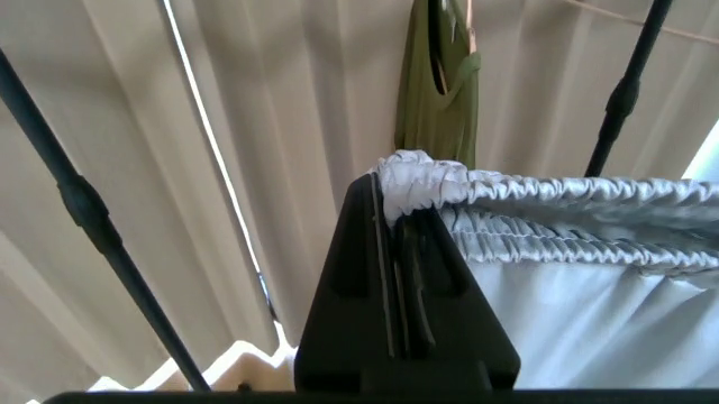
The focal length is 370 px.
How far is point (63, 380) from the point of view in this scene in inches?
33.28

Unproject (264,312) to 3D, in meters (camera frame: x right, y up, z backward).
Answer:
(-0.220, -0.272, -0.890)

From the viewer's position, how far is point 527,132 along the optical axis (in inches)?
30.88

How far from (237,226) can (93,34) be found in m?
0.380

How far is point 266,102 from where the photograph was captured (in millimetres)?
588

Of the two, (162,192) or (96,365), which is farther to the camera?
(96,365)

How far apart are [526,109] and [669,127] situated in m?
0.454

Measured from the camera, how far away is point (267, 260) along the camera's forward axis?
2.609 feet

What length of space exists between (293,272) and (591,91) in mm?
755

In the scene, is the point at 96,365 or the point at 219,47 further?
the point at 96,365

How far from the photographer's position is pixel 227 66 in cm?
53.8

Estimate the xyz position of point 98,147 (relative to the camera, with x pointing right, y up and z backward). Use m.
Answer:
(-0.394, 0.082, -0.560)

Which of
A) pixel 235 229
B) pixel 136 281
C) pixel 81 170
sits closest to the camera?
pixel 136 281

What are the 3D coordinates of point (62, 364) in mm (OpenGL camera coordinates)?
(-646, -362, -802)

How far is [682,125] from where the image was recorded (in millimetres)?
904

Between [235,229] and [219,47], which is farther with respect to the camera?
[235,229]

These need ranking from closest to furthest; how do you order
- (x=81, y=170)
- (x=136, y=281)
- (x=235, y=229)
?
(x=136, y=281), (x=81, y=170), (x=235, y=229)

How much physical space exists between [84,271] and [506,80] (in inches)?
33.94

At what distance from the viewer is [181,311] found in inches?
32.27

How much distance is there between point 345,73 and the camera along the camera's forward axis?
1.962ft

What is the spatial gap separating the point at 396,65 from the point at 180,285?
2.044ft

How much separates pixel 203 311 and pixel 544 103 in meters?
0.875

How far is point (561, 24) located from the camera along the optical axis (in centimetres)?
65.0
